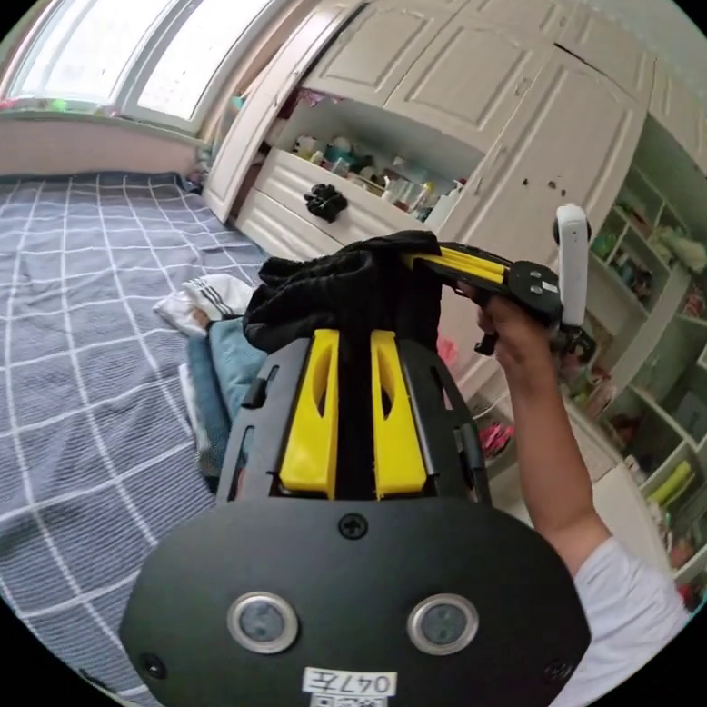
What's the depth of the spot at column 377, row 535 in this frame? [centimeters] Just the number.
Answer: 4.8
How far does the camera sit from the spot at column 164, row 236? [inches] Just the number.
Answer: 35.7
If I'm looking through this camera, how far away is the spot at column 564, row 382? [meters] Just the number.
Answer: 1.086
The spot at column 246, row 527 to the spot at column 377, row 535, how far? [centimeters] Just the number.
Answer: 2.9
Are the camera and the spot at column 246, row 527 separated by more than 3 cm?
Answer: yes
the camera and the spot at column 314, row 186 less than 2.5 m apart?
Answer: yes
